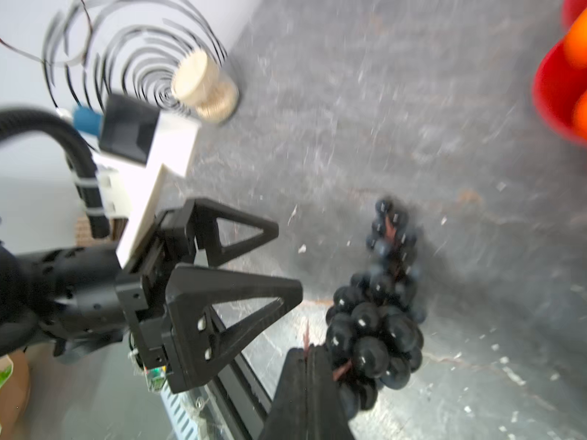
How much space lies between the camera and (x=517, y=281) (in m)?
0.19

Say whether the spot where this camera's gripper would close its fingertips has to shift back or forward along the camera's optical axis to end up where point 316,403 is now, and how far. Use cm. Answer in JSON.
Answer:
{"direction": "back", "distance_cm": 2.9}

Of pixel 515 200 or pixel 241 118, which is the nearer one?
pixel 515 200

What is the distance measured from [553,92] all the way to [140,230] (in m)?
0.29

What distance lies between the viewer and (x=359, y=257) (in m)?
0.25

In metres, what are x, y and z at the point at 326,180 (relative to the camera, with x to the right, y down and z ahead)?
(0.040, -0.045, 0.298)

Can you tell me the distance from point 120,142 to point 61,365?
56.1 centimetres

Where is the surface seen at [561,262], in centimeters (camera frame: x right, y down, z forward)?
(20.3, 3.0, 17.7)

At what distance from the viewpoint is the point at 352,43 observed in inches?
13.09

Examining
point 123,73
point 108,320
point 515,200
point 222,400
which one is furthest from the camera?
point 123,73

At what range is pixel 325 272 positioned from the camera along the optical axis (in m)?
0.27

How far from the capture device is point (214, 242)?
24.2cm

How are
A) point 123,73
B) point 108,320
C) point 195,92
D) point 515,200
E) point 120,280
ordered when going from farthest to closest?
1. point 123,73
2. point 195,92
3. point 515,200
4. point 108,320
5. point 120,280

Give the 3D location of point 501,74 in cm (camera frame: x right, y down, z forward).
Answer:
(20.2, -13.2, 22.9)

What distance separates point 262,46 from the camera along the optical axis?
1.407 ft

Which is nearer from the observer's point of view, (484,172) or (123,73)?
(484,172)

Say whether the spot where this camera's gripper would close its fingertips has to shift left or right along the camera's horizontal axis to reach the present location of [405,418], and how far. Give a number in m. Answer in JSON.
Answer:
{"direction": "right", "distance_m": 0.090}

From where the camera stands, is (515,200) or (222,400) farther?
(222,400)

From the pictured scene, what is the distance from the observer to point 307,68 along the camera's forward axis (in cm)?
36.2

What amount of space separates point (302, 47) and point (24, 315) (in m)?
0.41

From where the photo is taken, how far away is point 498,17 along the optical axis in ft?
0.80

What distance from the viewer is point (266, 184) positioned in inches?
13.59

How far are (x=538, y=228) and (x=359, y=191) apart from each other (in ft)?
0.50

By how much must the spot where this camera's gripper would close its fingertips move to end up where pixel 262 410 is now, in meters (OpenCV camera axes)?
(-0.035, 0.140, 0.170)

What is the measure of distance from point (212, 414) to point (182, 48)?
573 millimetres

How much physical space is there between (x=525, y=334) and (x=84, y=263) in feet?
1.01

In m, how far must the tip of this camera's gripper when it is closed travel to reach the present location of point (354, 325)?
0.08
